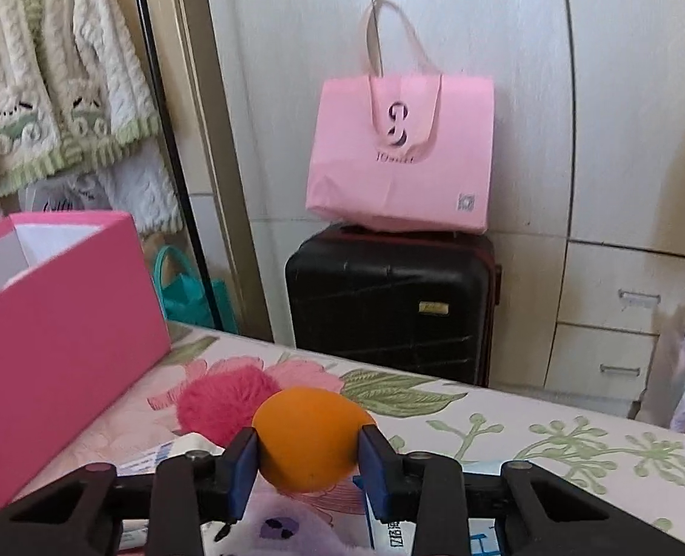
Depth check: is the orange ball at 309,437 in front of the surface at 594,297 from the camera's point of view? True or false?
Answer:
True
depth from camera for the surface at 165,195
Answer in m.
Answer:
Roughly 1.182 m
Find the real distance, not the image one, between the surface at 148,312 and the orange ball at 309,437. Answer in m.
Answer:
Roughly 0.210 m
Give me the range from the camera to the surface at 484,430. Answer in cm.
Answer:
Roughly 22.6 cm
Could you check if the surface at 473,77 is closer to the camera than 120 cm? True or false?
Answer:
True
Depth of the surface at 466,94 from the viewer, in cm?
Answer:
Roughly 66.8 cm
